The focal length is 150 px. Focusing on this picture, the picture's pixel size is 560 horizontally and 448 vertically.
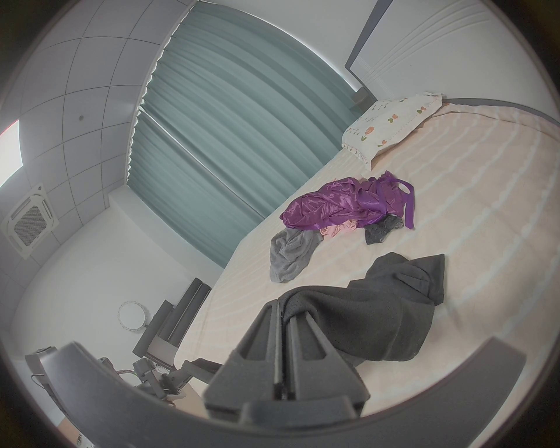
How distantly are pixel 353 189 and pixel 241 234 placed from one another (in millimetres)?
1990

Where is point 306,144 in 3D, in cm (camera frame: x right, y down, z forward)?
(26.9, -78.4, 136.8)

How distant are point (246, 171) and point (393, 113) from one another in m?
1.484

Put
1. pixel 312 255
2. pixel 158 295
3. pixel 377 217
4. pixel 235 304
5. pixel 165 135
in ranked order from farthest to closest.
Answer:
pixel 158 295, pixel 165 135, pixel 235 304, pixel 312 255, pixel 377 217

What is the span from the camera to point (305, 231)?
1.599ft

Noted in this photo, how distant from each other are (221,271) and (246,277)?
7.730ft

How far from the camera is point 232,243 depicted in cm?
237.3

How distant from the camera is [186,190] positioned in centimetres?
196.6

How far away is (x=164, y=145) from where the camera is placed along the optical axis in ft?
5.284

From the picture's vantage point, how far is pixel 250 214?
6.445 feet

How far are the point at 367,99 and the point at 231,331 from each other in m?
1.656

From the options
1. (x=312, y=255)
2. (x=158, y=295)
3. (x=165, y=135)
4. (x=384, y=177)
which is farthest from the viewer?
(x=158, y=295)

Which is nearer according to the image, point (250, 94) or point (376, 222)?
point (376, 222)

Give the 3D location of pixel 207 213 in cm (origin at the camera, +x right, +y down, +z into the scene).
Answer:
(-107.2, -15.5, 212.0)

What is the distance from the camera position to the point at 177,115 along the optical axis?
1363 millimetres

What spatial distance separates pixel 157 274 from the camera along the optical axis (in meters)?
2.159

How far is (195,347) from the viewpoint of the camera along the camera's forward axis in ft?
2.046

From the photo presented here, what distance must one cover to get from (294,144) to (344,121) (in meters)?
0.536

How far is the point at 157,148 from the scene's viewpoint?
64.91 inches

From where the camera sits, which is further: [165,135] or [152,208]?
[152,208]

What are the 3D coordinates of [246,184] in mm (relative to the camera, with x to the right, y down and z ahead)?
(-392, -469, 1737)

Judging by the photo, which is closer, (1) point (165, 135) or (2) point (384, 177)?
(2) point (384, 177)

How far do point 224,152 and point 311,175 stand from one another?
100.2 cm
